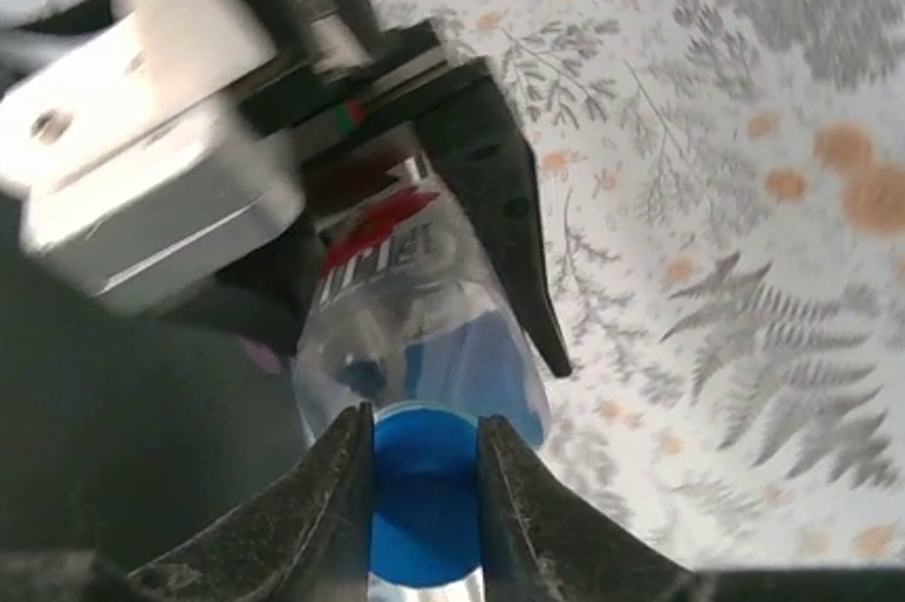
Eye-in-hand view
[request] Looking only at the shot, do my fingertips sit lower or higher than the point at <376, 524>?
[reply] higher
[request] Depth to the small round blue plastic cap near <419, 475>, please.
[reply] ~4.3 inches
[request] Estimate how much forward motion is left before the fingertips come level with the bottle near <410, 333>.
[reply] ~1.5 inches
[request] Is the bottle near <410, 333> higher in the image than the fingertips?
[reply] yes
